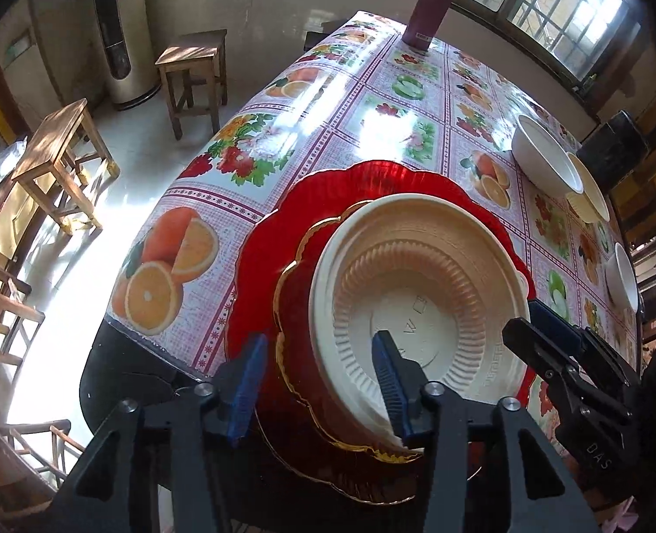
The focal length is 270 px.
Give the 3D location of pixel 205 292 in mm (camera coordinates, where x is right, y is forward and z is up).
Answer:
(-74, 152, -16)

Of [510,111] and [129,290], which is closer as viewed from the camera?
[129,290]

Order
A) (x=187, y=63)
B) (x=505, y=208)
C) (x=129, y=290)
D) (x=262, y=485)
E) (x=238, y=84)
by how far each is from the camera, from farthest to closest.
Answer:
(x=238, y=84), (x=187, y=63), (x=505, y=208), (x=129, y=290), (x=262, y=485)

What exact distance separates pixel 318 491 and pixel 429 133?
1.163 feet

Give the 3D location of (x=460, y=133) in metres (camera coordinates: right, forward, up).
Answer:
(0.178, 0.295, 0.176)

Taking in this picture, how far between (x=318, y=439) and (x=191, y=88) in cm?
165.2

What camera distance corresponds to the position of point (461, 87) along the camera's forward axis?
37.2 centimetres

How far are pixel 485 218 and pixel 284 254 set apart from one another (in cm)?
14.6

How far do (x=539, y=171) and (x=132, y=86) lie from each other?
1.944 metres

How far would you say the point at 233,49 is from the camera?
1.140 meters

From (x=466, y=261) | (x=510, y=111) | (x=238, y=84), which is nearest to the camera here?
(x=466, y=261)

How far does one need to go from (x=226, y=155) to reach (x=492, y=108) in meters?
0.481

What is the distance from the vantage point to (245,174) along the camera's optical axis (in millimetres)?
188

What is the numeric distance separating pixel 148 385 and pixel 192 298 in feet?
0.207

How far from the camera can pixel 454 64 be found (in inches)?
16.97

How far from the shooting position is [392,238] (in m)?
0.166

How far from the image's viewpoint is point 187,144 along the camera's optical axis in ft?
3.652

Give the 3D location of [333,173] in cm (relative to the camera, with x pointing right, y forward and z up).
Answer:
(0.4, 15.6, 5.6)

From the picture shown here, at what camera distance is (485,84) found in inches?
16.88

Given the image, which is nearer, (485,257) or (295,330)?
(295,330)

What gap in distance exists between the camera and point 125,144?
3.436 ft

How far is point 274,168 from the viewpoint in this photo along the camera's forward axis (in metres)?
0.196

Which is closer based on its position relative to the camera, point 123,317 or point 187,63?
point 123,317
